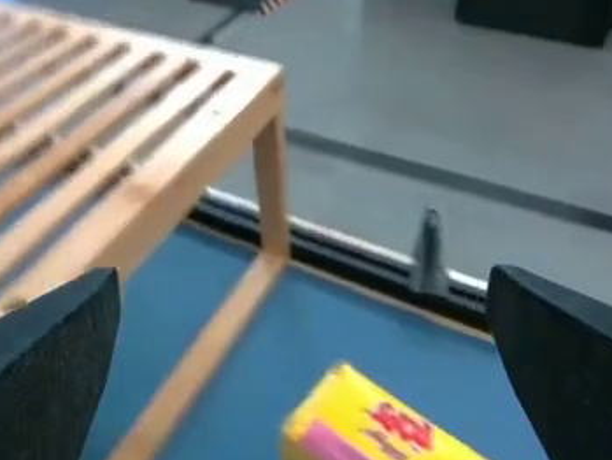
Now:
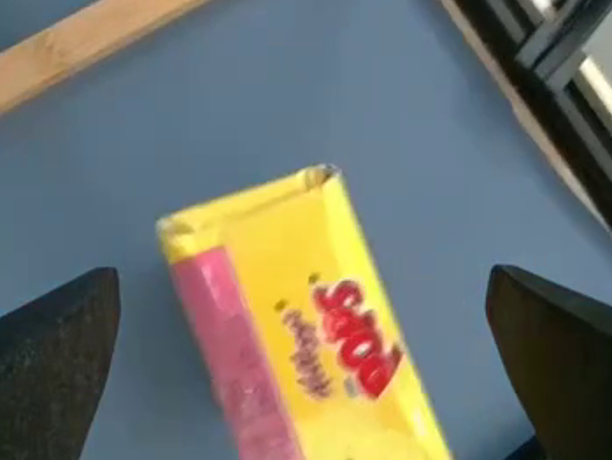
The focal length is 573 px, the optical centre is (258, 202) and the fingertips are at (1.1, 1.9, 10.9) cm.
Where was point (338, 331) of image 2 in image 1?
[392, 426]
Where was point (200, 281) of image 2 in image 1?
[315, 442]
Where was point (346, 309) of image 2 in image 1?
[389, 415]
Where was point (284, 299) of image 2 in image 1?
[359, 426]
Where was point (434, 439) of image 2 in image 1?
[477, 453]
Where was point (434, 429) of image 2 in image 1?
[471, 451]
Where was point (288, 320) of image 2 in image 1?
[366, 434]
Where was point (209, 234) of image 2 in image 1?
[306, 418]
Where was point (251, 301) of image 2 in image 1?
[344, 435]
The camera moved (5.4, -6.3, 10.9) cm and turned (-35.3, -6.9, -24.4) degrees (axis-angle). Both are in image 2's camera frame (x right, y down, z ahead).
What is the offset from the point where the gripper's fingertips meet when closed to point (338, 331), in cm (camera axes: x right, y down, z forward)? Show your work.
In image 1: (392, 426)
Lens distortion: small
With the camera's turn undone = (392, 426) rotated by (35.3, 6.9, 24.4) degrees = (428, 120)
Disparity in y = 120 − 331 = -211 px
Pixels from centre = 120 − 202 = -82 px
Depth = (focal length × move down − pixels from centre × move ahead) ÷ disparity = (573 × (-6.3) − (-82) × 10.9) ÷ (-211) = (-3609.9 − (-893.8)) ÷ (-211) = -2716.1 ÷ (-211) = 12.9 cm
Right of the camera = (x − centre x) × depth ÷ focal length = (338 − 258) × 12.9 ÷ 573 = 1.8 cm
Down from the camera = (y − centre y) × depth ÷ focal length = (331 − 202) × 12.9 ÷ 573 = 2.9 cm
From the fingertips = (right, down, depth) − fingertips = (1.8, 2.9, 12.9) − (1.1, 1.9, 10.9) = (0.7, 1.0, 2.0) cm
Between the fingers? maybe
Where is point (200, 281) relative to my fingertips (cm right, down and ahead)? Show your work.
In image 1: (315, 442)
Lens distortion: small
With the camera's turn undone = (315, 442) rotated by (35.3, 6.9, 24.4) degrees = (354, 102)
Disparity in y = 102 − 281 = -179 px
Pixels from centre = 102 − 202 = -100 px
Depth = (focal length × move down − pixels from centre × move ahead) ÷ disparity = (573 × (-6.3) − (-100) × 10.9) ÷ (-179) = (-3609.9 − (-1090)) ÷ (-179) = -2519.9 ÷ (-179) = 14.1 cm
Right of the camera = (x − centre x) × depth ÷ focal length = (200 − 258) × 14.1 ÷ 573 = -1.4 cm
Down from the camera = (y − centre y) × depth ÷ focal length = (281 − 202) × 14.1 ÷ 573 = 1.9 cm
From the fingertips = (right, down, depth) − fingertips = (-1.4, 1.9, 14.1) − (1.1, 1.9, 10.9) = (-2.5, 0.0, 3.2) cm
Between the fingers? no
